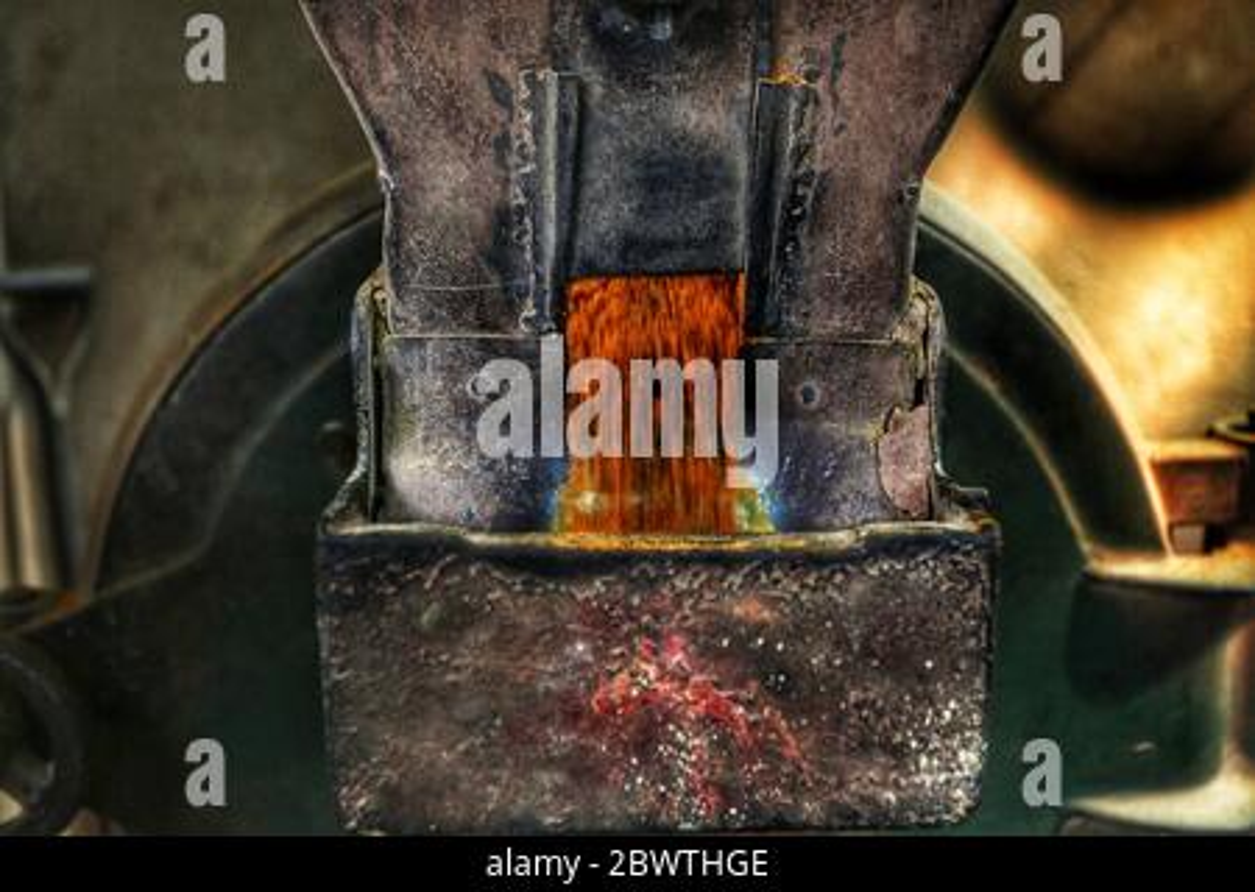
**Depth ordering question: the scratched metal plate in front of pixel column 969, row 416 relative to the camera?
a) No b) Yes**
b)

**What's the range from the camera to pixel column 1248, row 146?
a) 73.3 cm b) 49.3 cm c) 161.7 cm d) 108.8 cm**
d)

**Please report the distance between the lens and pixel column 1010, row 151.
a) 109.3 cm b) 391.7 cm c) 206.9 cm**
a)

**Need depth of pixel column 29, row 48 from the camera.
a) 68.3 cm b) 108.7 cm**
b)

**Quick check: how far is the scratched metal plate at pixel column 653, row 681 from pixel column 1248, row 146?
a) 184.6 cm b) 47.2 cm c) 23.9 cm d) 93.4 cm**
b)

